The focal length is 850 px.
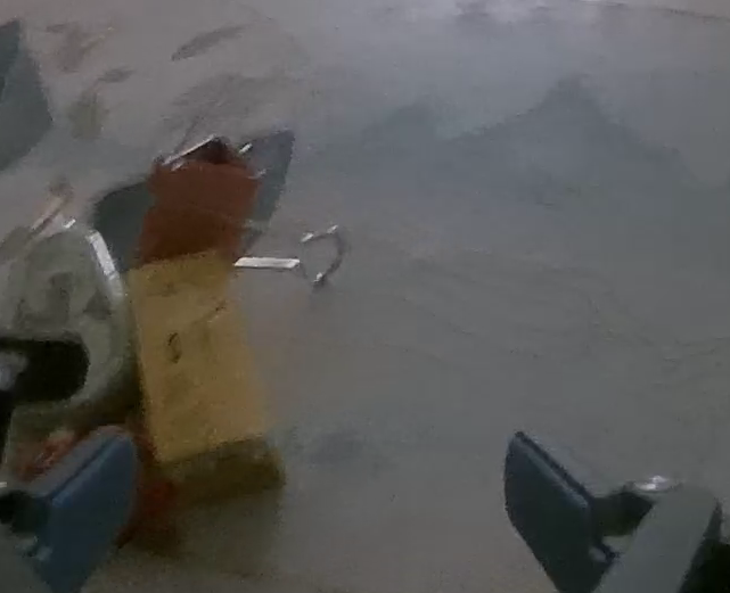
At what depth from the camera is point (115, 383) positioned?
0.253m

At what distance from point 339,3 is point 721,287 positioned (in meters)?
0.225

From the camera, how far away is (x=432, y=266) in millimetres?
291

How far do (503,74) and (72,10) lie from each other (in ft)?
0.751

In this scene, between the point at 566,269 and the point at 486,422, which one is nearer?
the point at 486,422

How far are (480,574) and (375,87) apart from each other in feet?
0.689

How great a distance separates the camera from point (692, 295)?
27.6 cm

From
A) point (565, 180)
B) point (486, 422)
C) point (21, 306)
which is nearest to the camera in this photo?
point (486, 422)

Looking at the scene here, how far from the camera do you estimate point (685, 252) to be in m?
0.287

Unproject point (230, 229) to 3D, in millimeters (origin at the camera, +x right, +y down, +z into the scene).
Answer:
(-43, -21, 268)

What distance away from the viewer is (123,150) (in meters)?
0.340

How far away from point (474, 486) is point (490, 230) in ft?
0.324

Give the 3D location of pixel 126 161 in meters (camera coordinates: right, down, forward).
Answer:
(-0.097, -0.055, 0.336)

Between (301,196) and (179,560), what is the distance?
144mm

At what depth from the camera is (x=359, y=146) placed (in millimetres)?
330

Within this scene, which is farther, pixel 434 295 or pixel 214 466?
pixel 434 295

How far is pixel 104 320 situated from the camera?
26.6 centimetres

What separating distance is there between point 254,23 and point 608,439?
25.6cm

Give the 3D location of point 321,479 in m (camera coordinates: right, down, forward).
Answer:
(-0.013, 0.054, 0.246)

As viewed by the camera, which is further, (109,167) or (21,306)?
(109,167)

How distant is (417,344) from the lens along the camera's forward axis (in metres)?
0.273

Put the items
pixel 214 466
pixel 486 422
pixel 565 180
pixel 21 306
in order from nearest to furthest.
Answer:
pixel 214 466 → pixel 486 422 → pixel 21 306 → pixel 565 180

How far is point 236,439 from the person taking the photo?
0.719 feet
